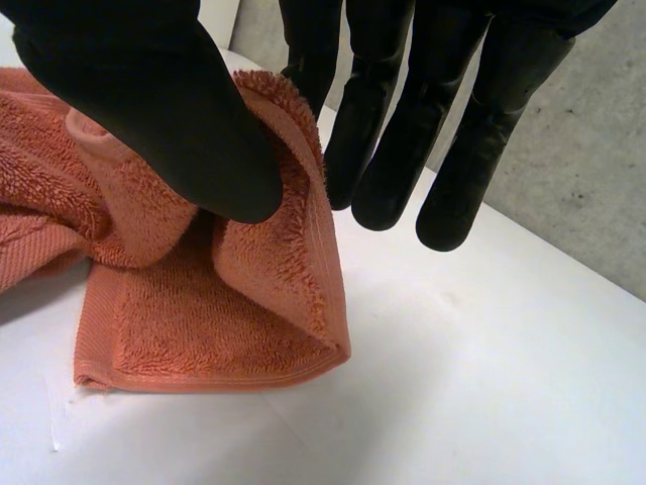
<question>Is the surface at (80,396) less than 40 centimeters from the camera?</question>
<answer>Yep.</answer>
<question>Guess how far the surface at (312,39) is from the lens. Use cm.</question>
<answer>13.5 centimeters.</answer>
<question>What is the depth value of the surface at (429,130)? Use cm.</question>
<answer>12.6 centimeters.</answer>
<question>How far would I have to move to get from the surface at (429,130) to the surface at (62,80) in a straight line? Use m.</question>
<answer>0.101 meters.</answer>
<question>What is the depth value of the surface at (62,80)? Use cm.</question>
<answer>5.5 centimeters.</answer>
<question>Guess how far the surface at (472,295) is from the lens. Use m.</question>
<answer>0.346 meters.</answer>
